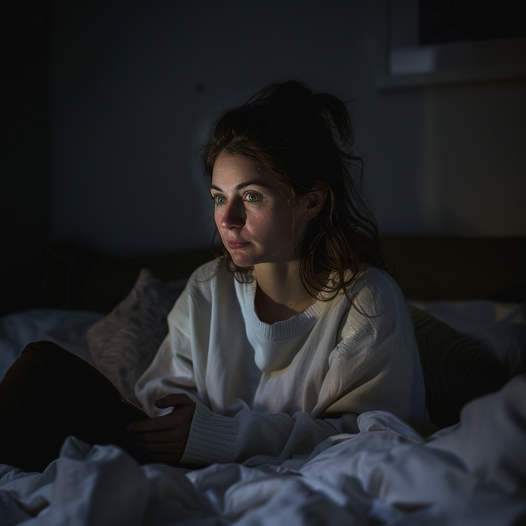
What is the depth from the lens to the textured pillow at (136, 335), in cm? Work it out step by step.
Edges: (186, 278), (129, 399)
True size across the line of sight ~ 38.5 cm
Size in pixels = sqrt((186 - 129)**2 + (399 - 278)**2) = 134 px
Focal length ~ 440 px
Depth = focal length * true size / size in pixels = 440 * 38.5 / 134 = 126.4 cm
